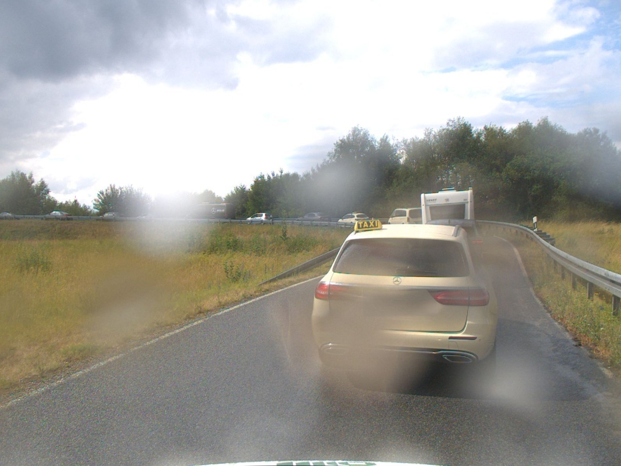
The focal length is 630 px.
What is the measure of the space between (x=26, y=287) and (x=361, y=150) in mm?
64798

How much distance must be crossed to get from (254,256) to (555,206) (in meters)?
49.9

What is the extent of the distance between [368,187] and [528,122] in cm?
2015

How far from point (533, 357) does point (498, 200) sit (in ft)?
198

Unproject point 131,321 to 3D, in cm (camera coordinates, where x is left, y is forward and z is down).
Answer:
(295, 1023, 138)

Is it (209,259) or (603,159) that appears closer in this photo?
(209,259)

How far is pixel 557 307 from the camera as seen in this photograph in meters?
10.6

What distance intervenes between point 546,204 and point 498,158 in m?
7.47

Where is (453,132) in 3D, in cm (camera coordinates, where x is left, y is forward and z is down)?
(-1612, 7083, -1074)

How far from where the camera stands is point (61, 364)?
22.0 ft

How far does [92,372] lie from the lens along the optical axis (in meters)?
6.44

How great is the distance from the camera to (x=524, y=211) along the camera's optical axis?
219 feet

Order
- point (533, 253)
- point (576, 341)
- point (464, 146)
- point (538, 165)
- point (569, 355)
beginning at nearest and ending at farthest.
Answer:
1. point (569, 355)
2. point (576, 341)
3. point (533, 253)
4. point (538, 165)
5. point (464, 146)

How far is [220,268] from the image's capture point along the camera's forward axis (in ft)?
68.8

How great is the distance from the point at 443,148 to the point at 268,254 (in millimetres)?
47667

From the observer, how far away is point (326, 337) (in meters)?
5.78

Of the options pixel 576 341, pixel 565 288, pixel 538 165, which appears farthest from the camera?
pixel 538 165

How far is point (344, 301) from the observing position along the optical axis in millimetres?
5805

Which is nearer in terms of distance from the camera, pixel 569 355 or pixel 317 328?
pixel 317 328

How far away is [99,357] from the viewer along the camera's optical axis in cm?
714

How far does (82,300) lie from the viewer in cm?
1139

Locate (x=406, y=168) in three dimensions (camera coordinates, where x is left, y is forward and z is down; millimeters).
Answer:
(-11196, 73340, -7130)

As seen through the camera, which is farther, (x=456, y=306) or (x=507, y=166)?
(x=507, y=166)
